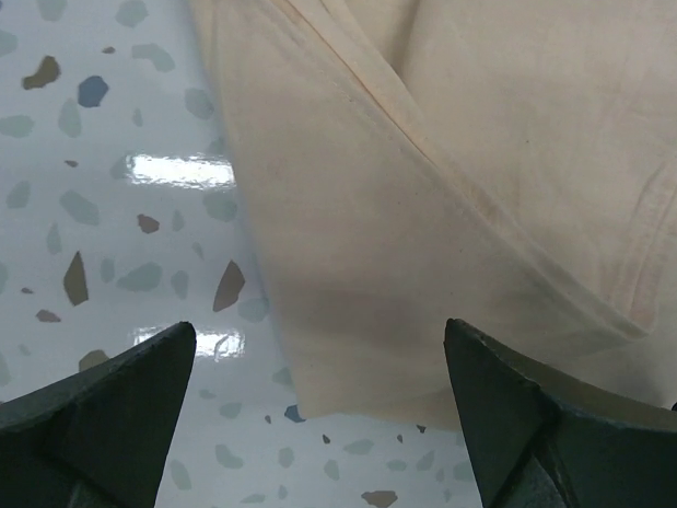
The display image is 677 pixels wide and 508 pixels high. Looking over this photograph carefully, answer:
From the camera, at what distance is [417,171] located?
0.695 ft

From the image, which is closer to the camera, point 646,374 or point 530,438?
point 530,438

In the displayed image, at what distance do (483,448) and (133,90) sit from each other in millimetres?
209

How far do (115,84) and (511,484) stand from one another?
0.732 ft

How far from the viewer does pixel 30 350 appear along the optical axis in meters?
0.21

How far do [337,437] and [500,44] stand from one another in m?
0.23

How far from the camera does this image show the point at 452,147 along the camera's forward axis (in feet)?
0.71

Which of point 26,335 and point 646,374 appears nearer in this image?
point 26,335

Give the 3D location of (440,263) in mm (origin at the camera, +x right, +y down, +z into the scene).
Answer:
(53, 5, 222)

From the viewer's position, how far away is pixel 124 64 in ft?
0.66

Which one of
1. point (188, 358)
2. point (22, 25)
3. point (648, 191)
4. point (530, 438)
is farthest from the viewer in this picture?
point (648, 191)

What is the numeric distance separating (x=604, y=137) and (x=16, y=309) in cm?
31.7

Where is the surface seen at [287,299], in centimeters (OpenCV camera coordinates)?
(-2.7, 2.3, 22.1)

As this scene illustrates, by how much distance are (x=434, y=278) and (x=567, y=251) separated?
0.08 m

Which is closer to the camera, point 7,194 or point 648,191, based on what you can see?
point 7,194

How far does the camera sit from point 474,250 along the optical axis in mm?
221

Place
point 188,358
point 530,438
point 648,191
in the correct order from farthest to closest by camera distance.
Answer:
1. point 648,191
2. point 188,358
3. point 530,438

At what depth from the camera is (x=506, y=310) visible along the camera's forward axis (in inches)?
9.03

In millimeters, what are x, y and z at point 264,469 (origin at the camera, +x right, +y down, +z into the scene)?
(-41, 120, 235)

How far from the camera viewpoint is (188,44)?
0.20 metres

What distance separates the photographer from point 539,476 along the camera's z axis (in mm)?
80

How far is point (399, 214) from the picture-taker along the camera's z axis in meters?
0.22
